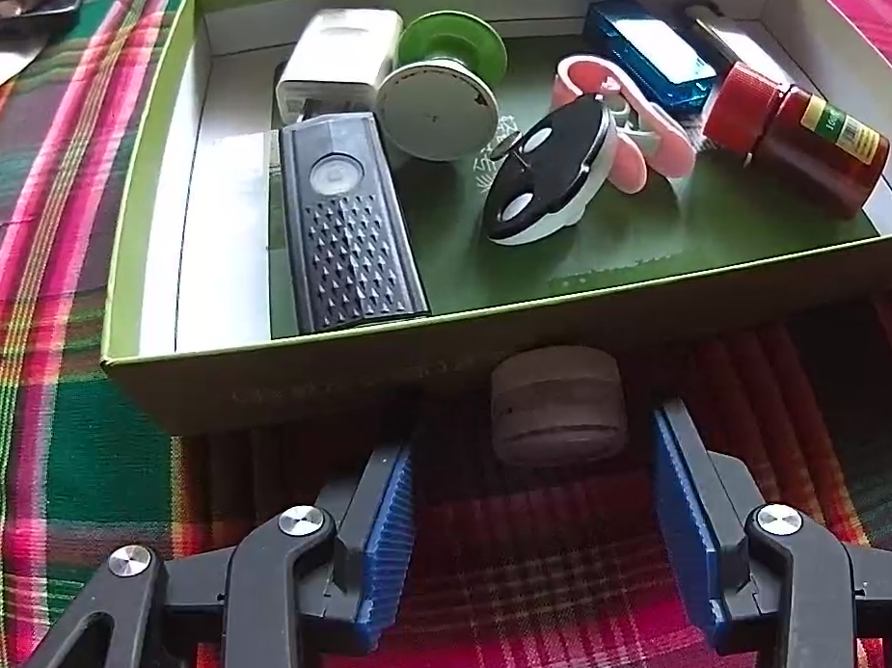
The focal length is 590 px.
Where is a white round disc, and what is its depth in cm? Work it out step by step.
Position in the image: (436, 109)
Endpoints: (375, 111), (498, 111)
Apparent size = 498 - 375 = 123 px
Actual size ≈ 3.4 cm
Distance from the camera = focal length × actual size / apparent size = 590 × 3.4 / 123 = 16.3 cm
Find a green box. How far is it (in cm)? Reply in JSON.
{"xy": [210, 361], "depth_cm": 9.1}
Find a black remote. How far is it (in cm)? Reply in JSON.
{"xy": [350, 253], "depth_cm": 12.2}
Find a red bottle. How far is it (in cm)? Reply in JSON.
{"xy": [789, 130], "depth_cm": 16.5}
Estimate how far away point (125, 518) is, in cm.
10.2
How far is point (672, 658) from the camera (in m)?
0.102
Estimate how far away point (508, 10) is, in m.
0.212
